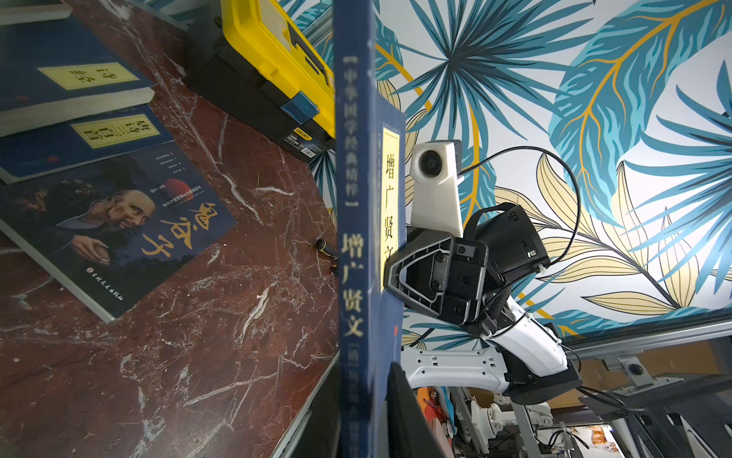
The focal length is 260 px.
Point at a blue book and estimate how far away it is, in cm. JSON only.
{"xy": [108, 142], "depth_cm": 31.9}
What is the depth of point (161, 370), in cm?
29.9
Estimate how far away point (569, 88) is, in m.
0.572
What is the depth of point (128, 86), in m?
0.339
